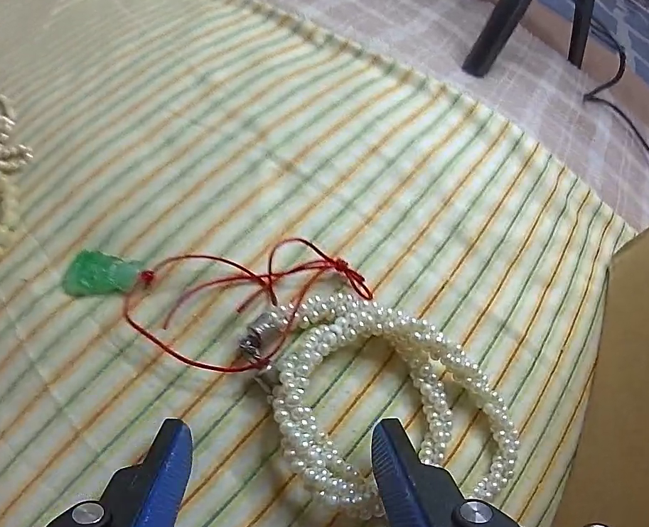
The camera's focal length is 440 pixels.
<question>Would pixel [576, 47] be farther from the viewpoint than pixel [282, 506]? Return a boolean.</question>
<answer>True</answer>
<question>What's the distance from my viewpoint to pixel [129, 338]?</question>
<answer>Estimated at 127 millimetres.</answer>
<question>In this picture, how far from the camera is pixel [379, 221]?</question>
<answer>166 millimetres from the camera.</answer>
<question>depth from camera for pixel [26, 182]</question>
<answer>It's about 148 millimetres away.</answer>
